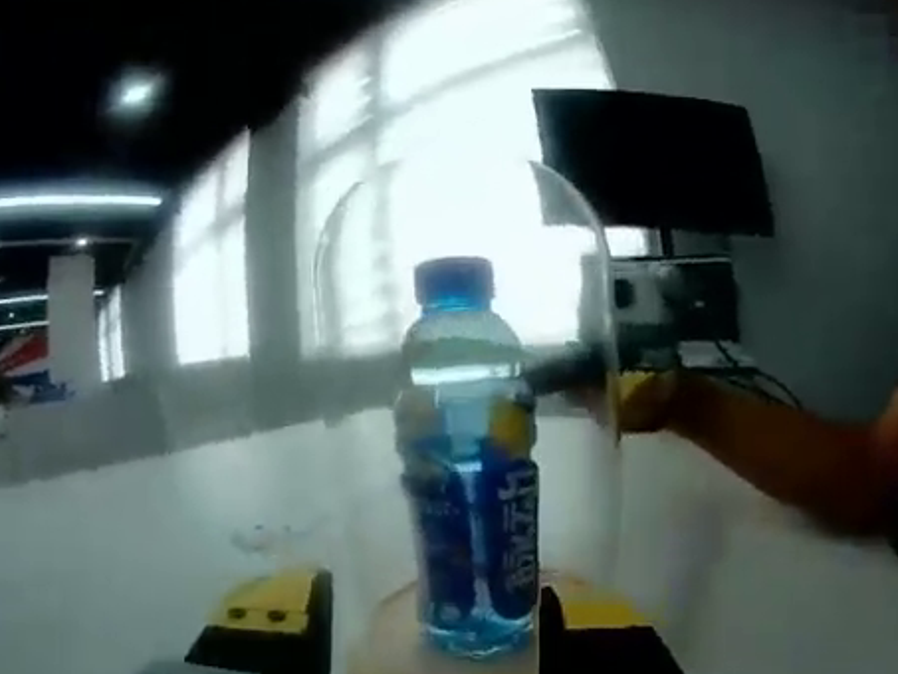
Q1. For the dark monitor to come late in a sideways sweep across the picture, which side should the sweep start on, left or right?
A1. Left.

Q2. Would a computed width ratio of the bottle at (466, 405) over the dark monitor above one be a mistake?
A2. Yes.

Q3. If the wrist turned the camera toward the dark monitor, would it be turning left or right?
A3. Right.

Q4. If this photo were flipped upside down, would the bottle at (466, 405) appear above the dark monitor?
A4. Yes.

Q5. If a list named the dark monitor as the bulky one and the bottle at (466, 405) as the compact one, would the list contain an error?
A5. No.

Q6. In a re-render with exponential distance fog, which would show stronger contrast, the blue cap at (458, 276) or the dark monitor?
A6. The blue cap.

